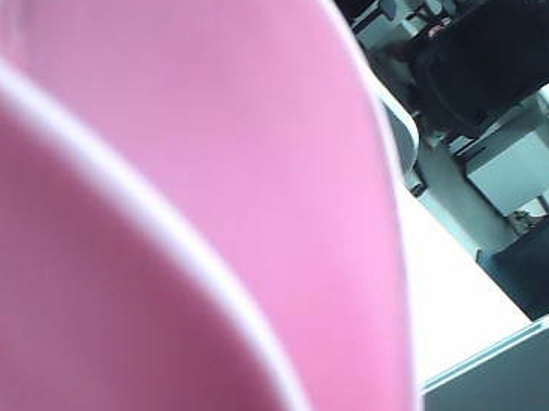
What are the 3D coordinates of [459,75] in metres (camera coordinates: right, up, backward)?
(0.846, 0.598, -3.058)

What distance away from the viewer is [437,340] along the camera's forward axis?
1.099 meters

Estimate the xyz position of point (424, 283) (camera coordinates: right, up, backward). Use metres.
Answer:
(0.263, -0.138, -1.178)

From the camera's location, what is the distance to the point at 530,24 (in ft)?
9.169

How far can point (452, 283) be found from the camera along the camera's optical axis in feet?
4.143

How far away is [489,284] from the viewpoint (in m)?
1.404

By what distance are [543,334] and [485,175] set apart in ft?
12.248

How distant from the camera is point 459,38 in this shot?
2980 mm

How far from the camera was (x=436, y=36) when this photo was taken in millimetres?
3050

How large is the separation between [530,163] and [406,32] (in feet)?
3.607

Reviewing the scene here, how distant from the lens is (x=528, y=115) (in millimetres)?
4051

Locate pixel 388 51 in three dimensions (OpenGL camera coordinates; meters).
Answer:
(0.664, 0.903, -3.965)

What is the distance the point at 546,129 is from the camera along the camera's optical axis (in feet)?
12.921

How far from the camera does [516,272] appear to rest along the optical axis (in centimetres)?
206.9
